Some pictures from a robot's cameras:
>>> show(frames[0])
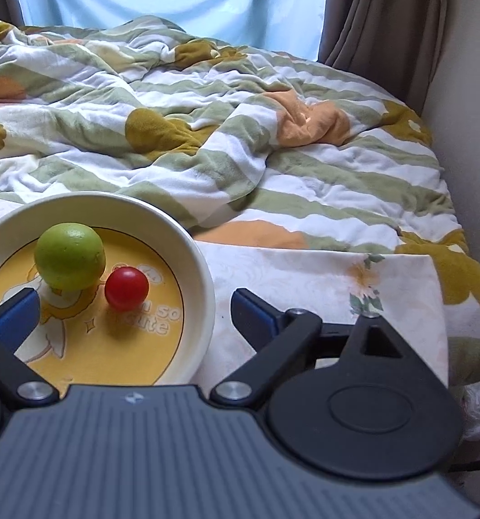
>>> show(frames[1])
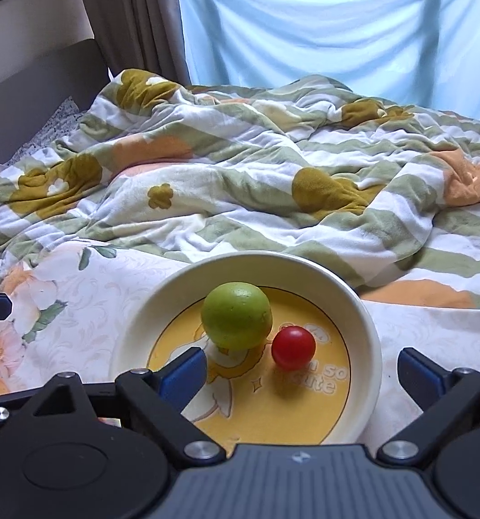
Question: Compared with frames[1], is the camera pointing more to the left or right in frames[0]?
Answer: right

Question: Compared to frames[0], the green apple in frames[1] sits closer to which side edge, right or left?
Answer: right

